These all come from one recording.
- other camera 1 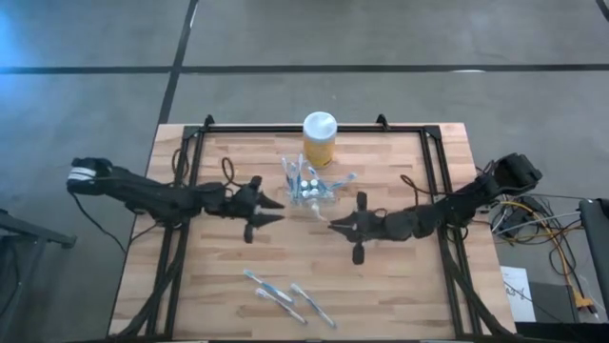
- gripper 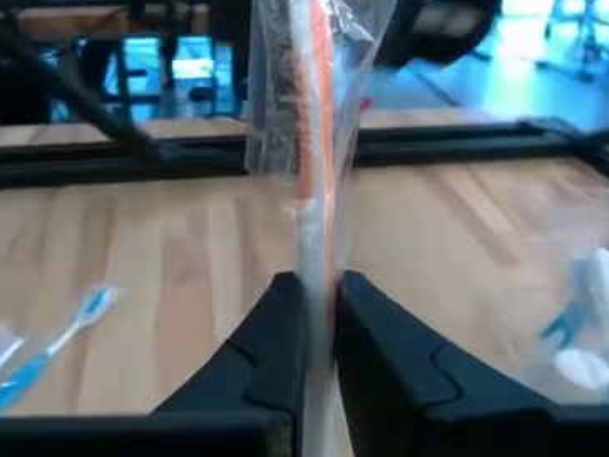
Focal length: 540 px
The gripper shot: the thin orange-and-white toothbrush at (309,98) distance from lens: 10.6 cm
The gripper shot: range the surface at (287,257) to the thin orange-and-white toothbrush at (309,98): 36.6 cm
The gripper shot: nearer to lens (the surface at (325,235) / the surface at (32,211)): the surface at (325,235)
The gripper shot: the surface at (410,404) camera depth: 6.5 cm
